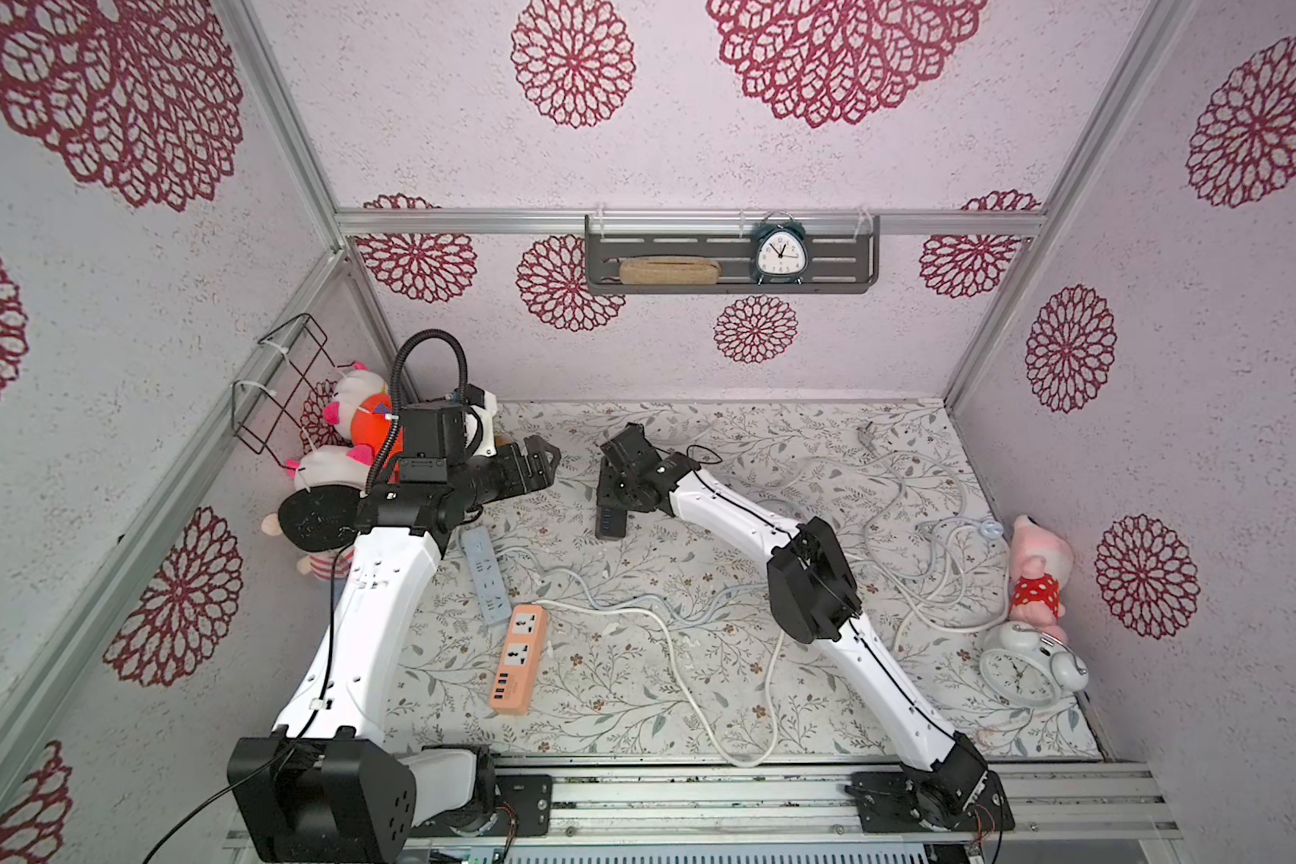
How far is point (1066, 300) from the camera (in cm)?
94.1
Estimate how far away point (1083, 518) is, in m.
0.914
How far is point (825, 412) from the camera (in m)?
1.238
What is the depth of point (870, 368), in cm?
122.4
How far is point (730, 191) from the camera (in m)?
0.928
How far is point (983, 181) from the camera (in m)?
0.919
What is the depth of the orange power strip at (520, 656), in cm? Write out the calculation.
Real size ~ 15.8 cm
Opposite edges: (508, 710), (532, 603)
Apparent size = sqrt((532 - 508)**2 + (710 - 603)**2) = 110 px
Focal length ~ 570 px
Depth = focal length * real size / apparent size = 570 * 15.8 / 110 = 81.9 cm
